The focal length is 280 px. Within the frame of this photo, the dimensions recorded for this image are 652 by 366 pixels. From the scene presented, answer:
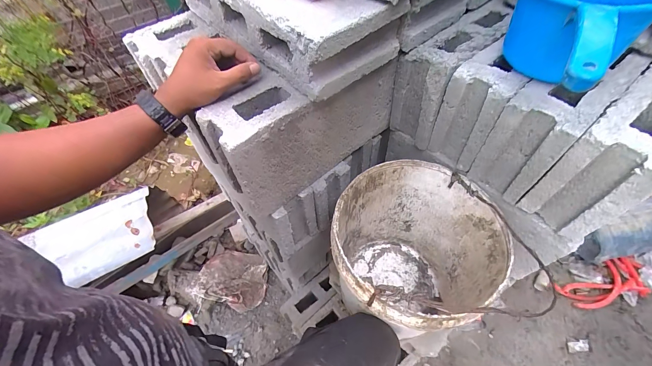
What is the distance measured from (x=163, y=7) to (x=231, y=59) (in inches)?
49.44

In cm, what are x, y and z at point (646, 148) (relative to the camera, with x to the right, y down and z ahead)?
(37.6, -4.0, 33.1)

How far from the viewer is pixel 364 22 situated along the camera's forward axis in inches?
13.98

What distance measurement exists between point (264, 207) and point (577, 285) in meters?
1.521

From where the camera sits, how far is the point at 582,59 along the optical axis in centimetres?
25.3

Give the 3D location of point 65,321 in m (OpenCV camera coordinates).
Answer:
(-0.204, 0.108, 0.221)

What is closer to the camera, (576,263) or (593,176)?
(593,176)

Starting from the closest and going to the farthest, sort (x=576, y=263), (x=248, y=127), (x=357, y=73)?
(x=248, y=127) → (x=357, y=73) → (x=576, y=263)

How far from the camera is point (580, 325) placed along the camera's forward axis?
1191 mm

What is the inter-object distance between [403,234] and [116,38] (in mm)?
1496

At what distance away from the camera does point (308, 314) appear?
3.154 ft

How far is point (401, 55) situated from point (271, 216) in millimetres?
362

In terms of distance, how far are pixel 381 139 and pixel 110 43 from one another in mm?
1330

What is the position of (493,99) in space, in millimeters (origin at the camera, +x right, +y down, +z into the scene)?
(244, -122, 411)

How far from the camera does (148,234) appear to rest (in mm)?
879

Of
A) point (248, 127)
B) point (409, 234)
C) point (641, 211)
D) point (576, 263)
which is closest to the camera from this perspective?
point (248, 127)

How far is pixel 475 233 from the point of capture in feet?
1.889

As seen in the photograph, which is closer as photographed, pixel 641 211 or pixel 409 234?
pixel 409 234

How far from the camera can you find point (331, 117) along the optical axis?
0.470 m

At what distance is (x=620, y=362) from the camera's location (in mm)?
1087

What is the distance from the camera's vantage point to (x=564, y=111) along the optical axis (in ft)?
1.228

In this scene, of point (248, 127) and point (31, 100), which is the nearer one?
point (248, 127)

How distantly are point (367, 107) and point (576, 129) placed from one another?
303 millimetres
